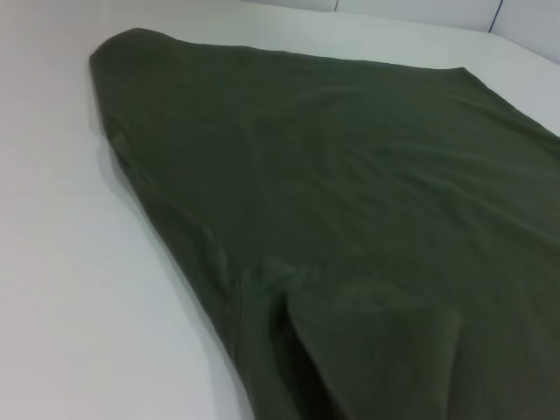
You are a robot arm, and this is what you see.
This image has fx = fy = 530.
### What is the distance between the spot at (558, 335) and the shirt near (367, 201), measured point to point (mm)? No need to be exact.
approximately 152 mm

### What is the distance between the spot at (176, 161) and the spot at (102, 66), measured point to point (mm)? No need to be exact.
approximately 174 mm

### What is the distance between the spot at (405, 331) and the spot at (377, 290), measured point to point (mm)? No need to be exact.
approximately 32 mm

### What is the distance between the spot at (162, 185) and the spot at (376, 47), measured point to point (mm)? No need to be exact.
approximately 560 mm

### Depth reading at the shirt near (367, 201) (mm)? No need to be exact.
approximately 400 mm

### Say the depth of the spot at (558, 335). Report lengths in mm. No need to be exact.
approximately 312 mm

